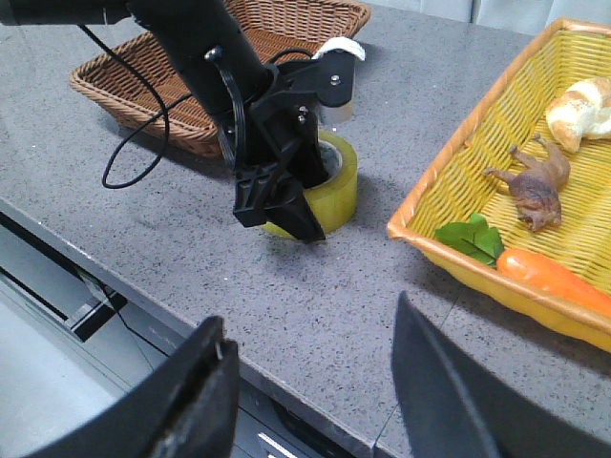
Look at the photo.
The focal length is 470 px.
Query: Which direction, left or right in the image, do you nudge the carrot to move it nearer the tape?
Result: left
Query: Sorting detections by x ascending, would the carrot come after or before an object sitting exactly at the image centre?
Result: after
